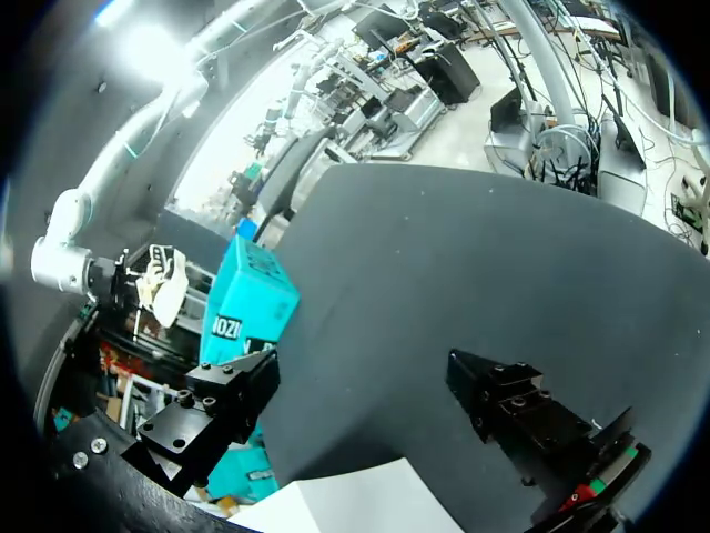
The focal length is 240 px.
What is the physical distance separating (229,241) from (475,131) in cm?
211.2

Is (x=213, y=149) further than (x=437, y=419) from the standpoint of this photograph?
Yes

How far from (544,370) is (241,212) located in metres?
5.394

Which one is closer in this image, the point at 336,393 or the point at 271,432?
the point at 336,393

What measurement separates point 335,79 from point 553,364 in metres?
3.952

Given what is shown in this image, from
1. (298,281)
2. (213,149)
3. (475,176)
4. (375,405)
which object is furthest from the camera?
(213,149)

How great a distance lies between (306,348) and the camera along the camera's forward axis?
0.426m

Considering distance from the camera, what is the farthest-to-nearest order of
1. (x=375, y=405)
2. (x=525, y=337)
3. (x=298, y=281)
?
(x=298, y=281)
(x=375, y=405)
(x=525, y=337)

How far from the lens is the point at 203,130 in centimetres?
367.0

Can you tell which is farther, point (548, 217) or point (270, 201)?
point (270, 201)

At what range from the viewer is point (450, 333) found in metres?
0.240

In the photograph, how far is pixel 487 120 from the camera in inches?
51.92

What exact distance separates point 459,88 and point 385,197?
2010 mm

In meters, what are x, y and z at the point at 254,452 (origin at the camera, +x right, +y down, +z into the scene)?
(-0.689, 1.151, 1.058)

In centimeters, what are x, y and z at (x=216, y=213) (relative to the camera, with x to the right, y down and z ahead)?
(-343.7, -140.8, 466.4)

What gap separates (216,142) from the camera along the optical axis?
13.026ft

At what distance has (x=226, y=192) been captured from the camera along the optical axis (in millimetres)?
4577

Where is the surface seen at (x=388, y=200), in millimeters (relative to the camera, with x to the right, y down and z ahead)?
(52, -139, 432)

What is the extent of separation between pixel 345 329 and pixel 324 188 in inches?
20.64

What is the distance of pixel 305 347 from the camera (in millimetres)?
430

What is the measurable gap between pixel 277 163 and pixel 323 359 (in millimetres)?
2594

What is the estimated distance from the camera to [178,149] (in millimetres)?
3558

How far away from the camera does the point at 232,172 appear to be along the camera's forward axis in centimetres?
445.5
